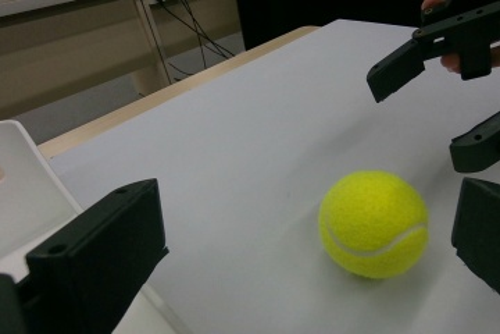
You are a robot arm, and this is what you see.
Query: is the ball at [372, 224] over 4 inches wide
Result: no
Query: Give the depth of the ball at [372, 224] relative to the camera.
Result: approx. 16.5 centimeters
